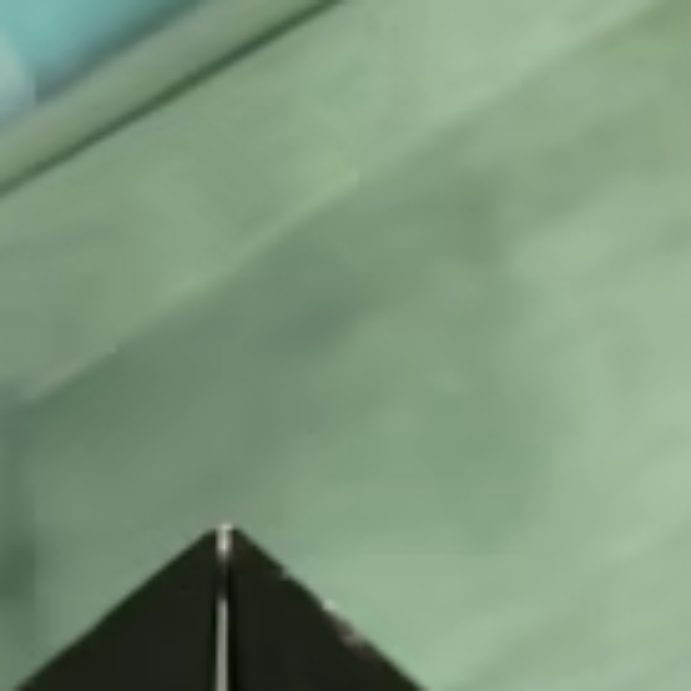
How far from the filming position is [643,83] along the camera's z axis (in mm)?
240

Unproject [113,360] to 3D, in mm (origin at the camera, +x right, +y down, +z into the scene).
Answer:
(-41, 3, 210)

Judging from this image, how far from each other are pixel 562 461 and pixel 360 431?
4.3 centimetres

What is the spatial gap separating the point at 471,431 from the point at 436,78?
67 mm

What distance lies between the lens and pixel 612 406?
0.802 ft

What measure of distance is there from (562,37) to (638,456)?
0.083 meters

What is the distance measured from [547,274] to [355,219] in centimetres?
4.0

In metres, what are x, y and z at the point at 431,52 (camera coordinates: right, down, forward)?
(0.016, -0.054, 0.225)

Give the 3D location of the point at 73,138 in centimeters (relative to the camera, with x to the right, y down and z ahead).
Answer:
(-4.7, -3.6, 20.6)

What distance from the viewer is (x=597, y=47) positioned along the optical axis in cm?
23.6

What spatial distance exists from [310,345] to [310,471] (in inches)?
0.92

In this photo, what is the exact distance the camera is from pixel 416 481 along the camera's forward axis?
23.1cm

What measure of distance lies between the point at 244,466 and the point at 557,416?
0.063 m

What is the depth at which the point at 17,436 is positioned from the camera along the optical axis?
8.10 inches

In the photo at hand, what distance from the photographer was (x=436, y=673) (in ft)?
0.779

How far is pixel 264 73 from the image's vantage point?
0.706 ft

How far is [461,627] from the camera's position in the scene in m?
0.238

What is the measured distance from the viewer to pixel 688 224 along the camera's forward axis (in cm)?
24.6
